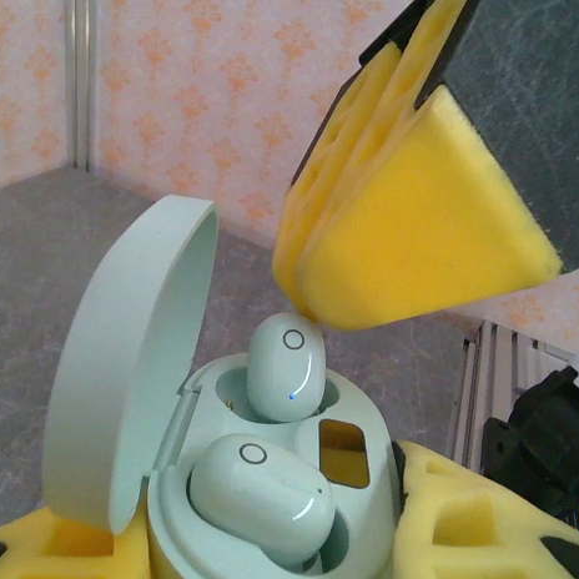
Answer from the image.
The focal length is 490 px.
I'm about to grab the whitish earbud at 252,487. How wide is it (metres)? Tell me briefly. -> Looks like 0.014 m.
I'd like the distance from the camera to the whitish earbud at 252,487. (in metres) Answer in a sentence. -> Its depth is about 0.066 m.
What distance is the charging case from the camera at (metres)? Tell me briefly. -> Roughly 0.066 m from the viewpoint.
Find the distance between the lid and the camera. (in metres) Tell me briefly. -> Close to 0.064 m.
